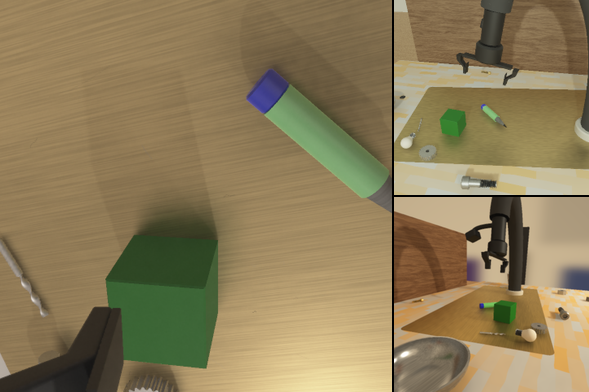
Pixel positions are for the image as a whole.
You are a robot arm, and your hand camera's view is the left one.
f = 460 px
Horizontal alignment with the drill bit requires moving which way, left or right? left
Would you say the block is less than 20 cm from the gripper's fingertips? True or false? true
How far across, left or right, is the marker from the jaws? In centimeters, please. Round it. Positive means right. 3
wrist view, fingers at the marker, up or down? up
